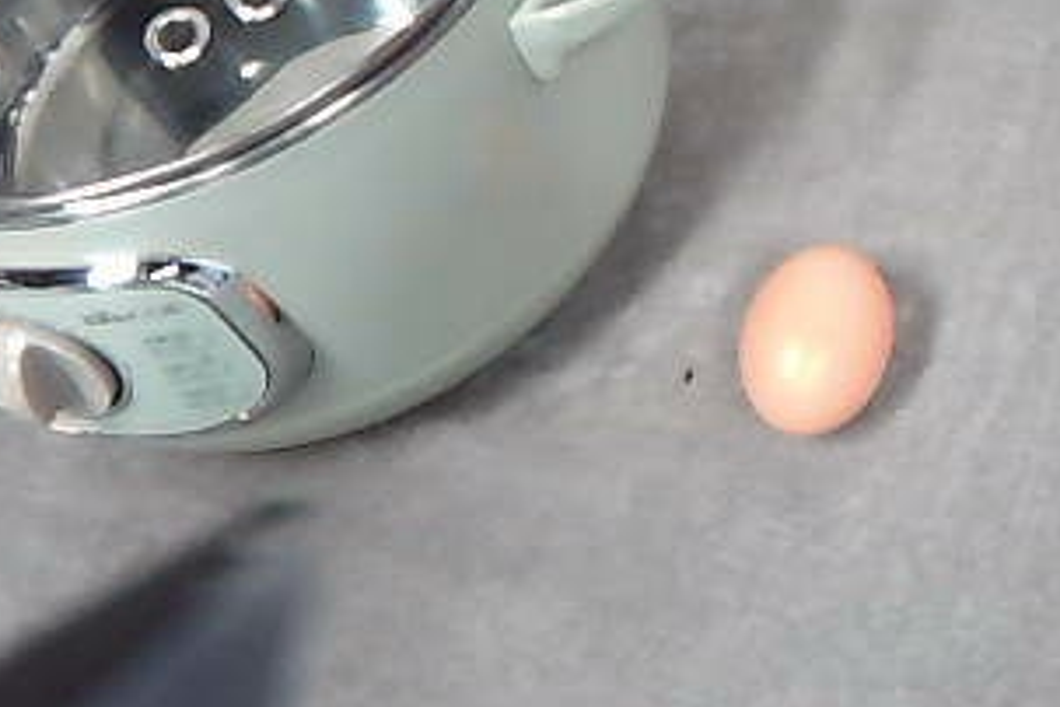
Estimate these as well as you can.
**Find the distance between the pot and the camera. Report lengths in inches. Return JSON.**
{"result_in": 20.8}

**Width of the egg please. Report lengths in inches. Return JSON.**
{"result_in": 1.7}

